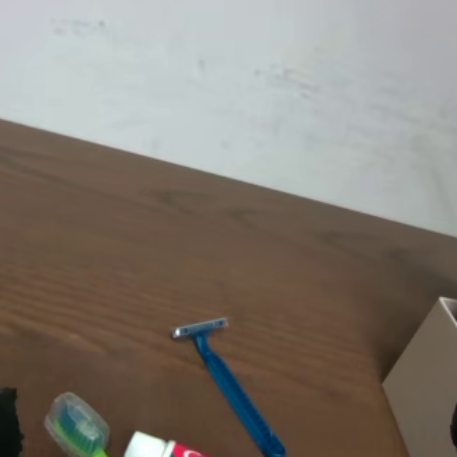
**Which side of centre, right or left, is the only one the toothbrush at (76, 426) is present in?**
left

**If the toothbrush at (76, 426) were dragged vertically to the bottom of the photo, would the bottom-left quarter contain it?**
yes

